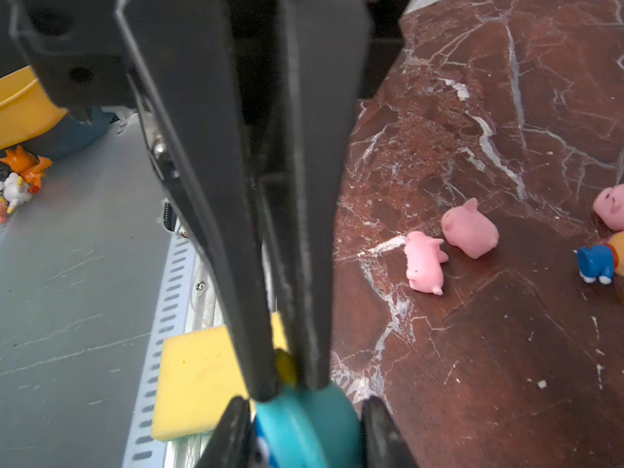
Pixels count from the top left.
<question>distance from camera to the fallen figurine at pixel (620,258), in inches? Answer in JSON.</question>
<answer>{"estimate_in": 9.7}</answer>
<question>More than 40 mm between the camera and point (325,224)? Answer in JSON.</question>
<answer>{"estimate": true}</answer>
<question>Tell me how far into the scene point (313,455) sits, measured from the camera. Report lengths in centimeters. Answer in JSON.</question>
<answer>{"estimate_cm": 7.8}</answer>
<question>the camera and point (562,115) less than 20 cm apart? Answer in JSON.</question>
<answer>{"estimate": false}</answer>
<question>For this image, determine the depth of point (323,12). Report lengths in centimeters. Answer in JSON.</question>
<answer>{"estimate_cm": 7.5}</answer>
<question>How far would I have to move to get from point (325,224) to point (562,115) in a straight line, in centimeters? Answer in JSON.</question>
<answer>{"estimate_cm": 37.6}</answer>
